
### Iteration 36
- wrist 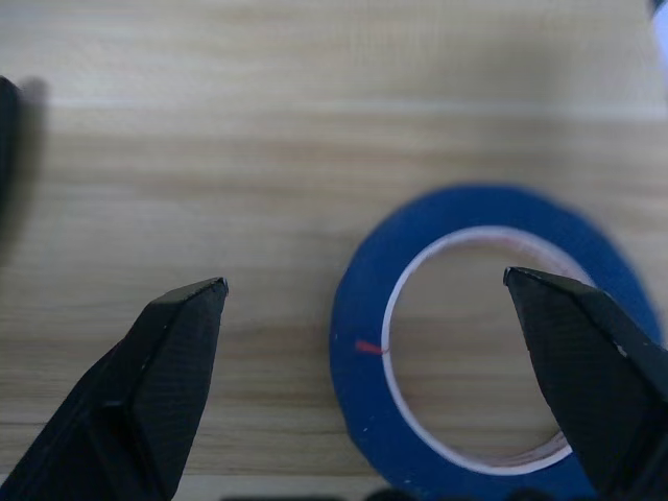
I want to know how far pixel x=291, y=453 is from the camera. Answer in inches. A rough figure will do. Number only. 5
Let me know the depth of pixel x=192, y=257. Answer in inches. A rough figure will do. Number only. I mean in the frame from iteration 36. 6
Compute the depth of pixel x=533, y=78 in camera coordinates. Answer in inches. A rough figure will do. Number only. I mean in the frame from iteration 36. 7

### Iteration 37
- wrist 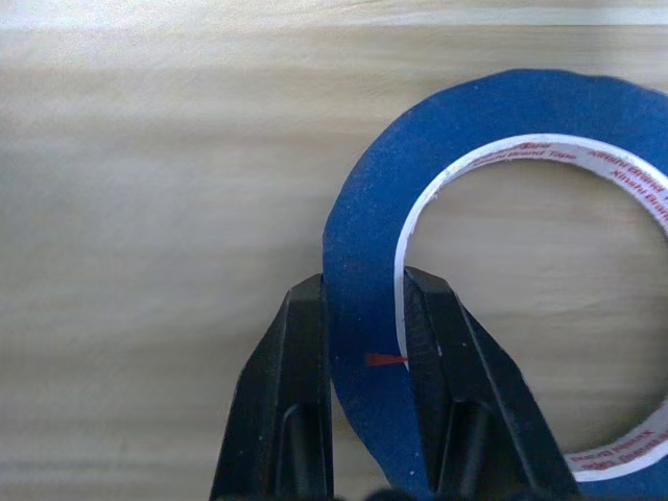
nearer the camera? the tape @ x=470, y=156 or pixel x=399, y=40 tape @ x=470, y=156

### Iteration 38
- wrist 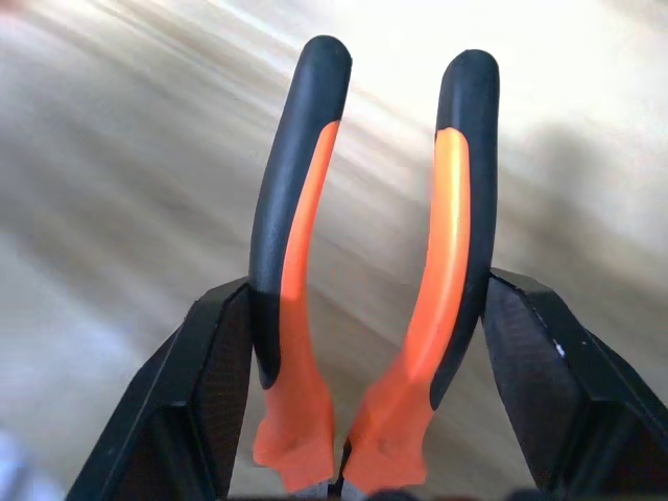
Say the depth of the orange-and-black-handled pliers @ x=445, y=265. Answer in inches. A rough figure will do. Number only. 3
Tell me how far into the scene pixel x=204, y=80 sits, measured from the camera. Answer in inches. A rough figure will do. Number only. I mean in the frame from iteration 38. 7
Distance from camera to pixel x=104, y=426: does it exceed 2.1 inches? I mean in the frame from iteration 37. Yes
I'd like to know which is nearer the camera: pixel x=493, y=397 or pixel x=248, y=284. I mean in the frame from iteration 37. pixel x=493, y=397
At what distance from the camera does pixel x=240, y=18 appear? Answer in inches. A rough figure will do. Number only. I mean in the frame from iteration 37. 5
